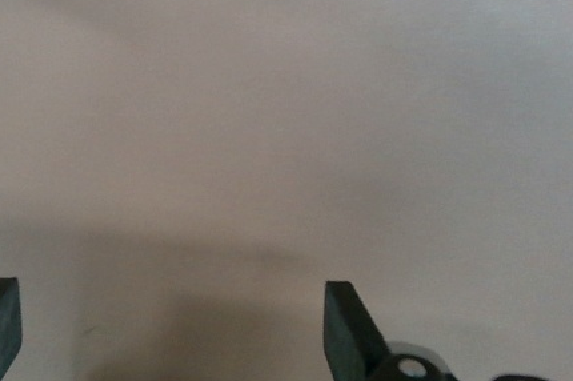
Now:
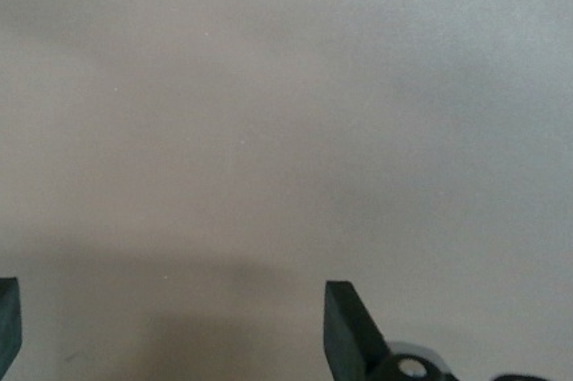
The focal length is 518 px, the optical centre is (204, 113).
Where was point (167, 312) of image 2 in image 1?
[189, 293]
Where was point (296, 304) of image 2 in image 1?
[320, 293]
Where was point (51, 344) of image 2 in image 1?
[70, 317]
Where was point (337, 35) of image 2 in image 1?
[391, 23]
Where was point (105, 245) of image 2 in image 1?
[131, 225]
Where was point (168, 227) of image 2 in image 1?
[196, 210]
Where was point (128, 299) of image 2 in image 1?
[150, 278]
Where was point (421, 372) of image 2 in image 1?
on the gripper
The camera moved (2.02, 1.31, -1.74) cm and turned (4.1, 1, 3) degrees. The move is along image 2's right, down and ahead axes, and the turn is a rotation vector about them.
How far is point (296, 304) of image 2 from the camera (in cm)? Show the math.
In image 1: (320, 293)
Lens distortion: small
Without the rotation = (320, 293) rotated by (-4.1, -1, -3) degrees = (324, 329)
Shift in x = 324 − 296 = 28 px
Pixels from centre = 324 − 204 = 120 px
Depth = (focal length × move right − pixels from centre × move ahead) / shift = (518 × 2.02 − 120 × (-1.74)) / 28 = (1046.36 − (-208.8)) / 28 = 1255.16 / 28 = 44.8 cm
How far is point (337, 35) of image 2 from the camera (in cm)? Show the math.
In image 1: (391, 23)
Lens distortion: small
Without the rotation = (391, 23) rotated by (-4.1, -1, -3) degrees = (375, 52)
Shift in x = 375 − 337 = 38 px
Pixels from centre = 375 − 204 = 171 px
Depth = (focal length × move right − pixels from centre × move ahead) / shift = (518 × 2.02 − 171 × (-1.74)) / 38 = (1046.36 − (-297.54)) / 38 = 1343.9 / 38 = 35.4 cm
